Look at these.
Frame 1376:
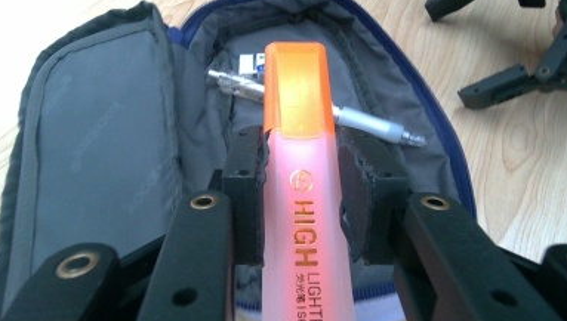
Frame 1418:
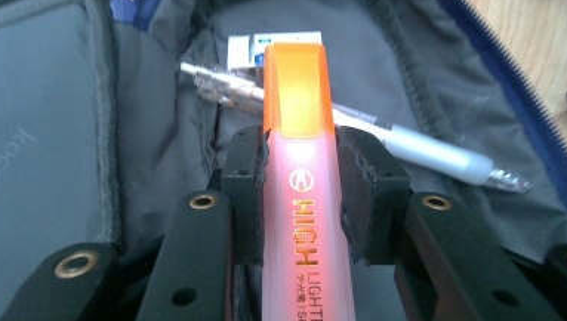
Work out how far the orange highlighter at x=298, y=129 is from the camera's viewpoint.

10.5 centimetres

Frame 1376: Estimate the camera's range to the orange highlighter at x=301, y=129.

10.4 centimetres

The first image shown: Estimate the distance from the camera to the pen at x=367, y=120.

19.6 centimetres

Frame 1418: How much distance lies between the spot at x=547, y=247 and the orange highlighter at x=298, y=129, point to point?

9.9 centimetres

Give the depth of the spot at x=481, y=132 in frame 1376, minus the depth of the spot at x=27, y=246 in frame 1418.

12.6 centimetres

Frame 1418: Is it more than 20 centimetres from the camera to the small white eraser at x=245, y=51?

no

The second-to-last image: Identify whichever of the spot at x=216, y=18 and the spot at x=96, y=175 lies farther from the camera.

the spot at x=216, y=18

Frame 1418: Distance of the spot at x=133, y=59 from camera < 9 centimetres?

no

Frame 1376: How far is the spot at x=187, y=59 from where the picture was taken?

20.8 centimetres

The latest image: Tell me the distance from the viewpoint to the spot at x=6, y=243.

10.3 centimetres

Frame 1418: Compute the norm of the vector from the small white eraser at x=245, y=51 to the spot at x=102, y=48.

5.6 centimetres

